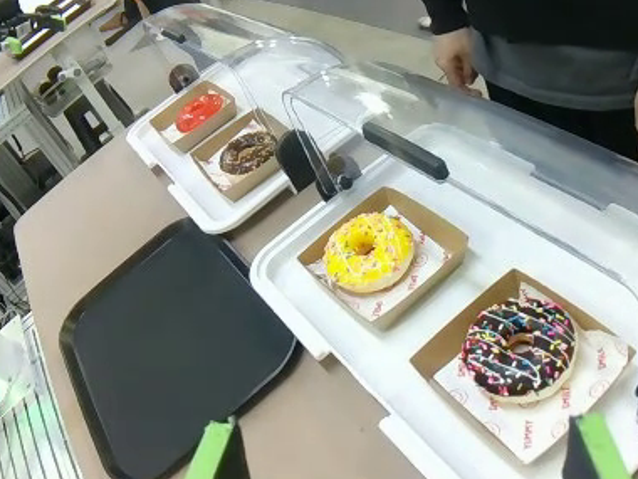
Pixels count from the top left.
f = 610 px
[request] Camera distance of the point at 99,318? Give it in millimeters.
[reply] 781 millimeters or so.
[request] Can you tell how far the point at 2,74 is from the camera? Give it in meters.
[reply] 1.793 meters from the camera.
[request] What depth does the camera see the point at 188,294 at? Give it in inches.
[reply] Close to 28.9 inches.
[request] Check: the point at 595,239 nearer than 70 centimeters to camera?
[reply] Yes.
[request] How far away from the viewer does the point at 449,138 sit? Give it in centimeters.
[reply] Estimated at 48.3 centimeters.
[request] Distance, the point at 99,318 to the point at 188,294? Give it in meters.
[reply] About 0.150 meters, straight-line.
